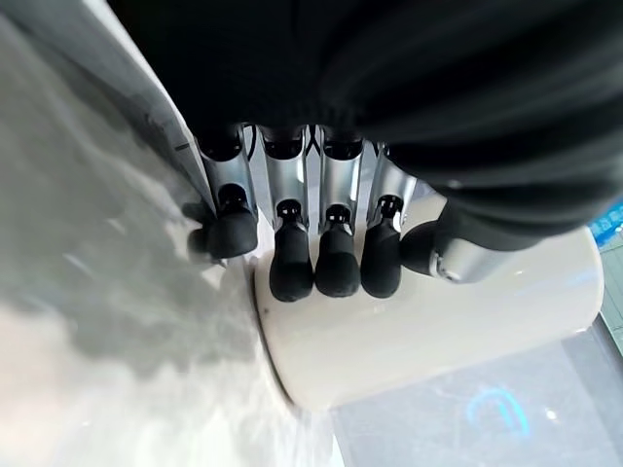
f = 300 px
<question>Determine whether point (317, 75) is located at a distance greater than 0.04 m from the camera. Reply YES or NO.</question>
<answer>YES</answer>
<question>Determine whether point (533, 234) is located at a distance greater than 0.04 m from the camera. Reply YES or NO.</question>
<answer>YES</answer>
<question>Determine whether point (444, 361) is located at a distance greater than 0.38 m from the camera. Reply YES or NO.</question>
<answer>NO</answer>
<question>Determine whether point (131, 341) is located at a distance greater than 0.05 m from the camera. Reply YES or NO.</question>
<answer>YES</answer>
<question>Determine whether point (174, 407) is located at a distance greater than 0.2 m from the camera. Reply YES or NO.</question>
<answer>NO</answer>
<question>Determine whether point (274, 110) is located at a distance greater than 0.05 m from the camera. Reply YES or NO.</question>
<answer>YES</answer>
